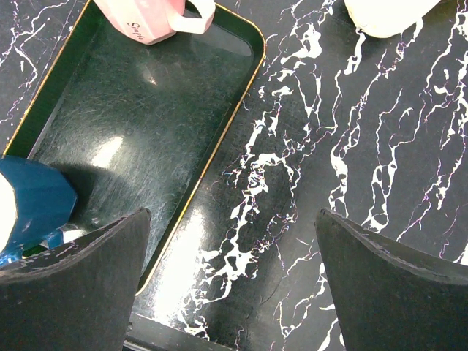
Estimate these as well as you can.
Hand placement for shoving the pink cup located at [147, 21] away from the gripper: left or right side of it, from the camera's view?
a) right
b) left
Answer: a)
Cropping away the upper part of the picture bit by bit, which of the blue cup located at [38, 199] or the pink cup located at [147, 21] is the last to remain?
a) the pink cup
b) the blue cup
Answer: b)
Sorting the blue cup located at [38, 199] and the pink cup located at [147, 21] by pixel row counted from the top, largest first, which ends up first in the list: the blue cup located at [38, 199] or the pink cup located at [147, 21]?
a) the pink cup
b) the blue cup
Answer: b)
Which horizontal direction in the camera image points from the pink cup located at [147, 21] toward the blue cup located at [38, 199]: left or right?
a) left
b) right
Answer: a)
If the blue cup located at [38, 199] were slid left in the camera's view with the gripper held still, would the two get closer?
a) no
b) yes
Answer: a)
